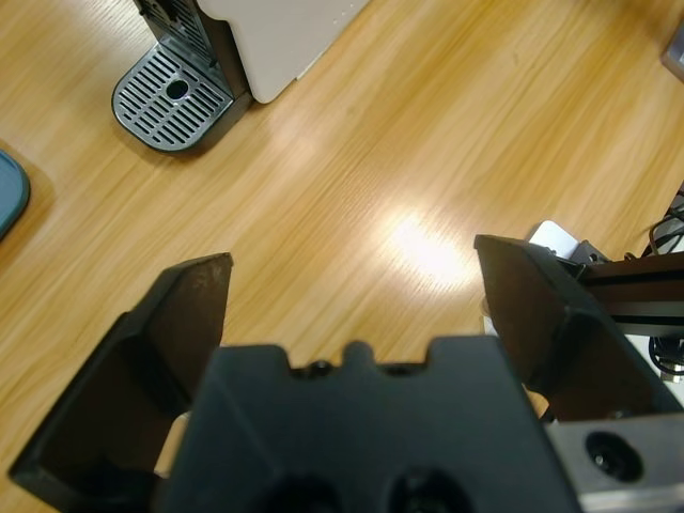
how about the round perforated metal drip tray at (172, 99), is it farther than 0.2 m from the camera
A. Yes
B. No
A
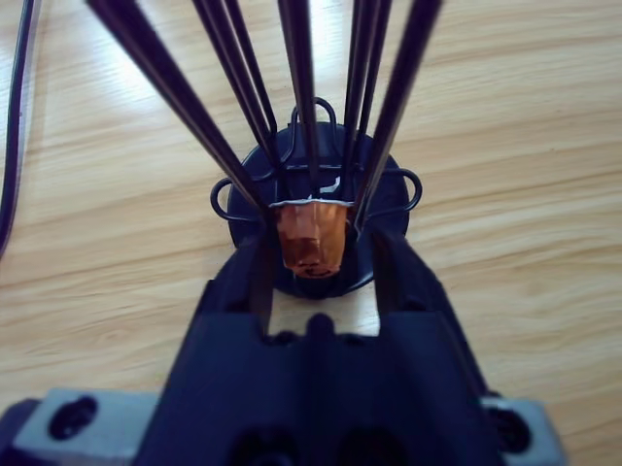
how about the orange capsule at (311, 238), is it farther than 0.22 m from the camera
A. Yes
B. No
B
